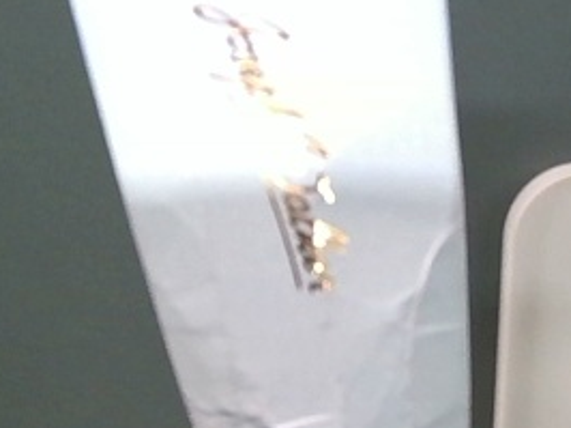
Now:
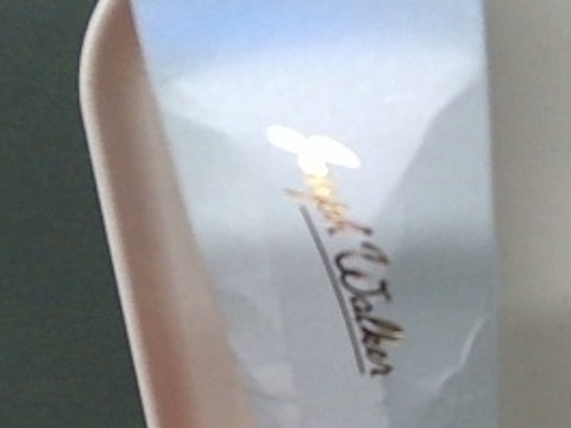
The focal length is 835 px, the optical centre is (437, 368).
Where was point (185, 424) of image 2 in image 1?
[530, 396]
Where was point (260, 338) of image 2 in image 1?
moved
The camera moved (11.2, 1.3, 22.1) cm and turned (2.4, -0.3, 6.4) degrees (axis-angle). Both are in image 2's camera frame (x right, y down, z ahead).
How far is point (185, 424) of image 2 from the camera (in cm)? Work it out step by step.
In image 1: (530, 396)
Lens distortion: small
Without the rotation = (530, 396) rotated by (-2.4, 0.3, -6.4) degrees = (539, 420)
Disparity in x = 539 - 185 = 354 px
Pixels from centre = 539 - 437 = 102 px
Depth = (focal length * move right - pixels from centre * move ahead) / disparity = (835 * 11.2 - 102 * 22.1) / 354 = (9352 - 2254.2) / 354 = 7097.8 / 354 = 20.1 cm
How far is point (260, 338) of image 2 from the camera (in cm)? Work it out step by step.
In image 1: it moved, so can't triangulate
Depth: about 10.9 cm
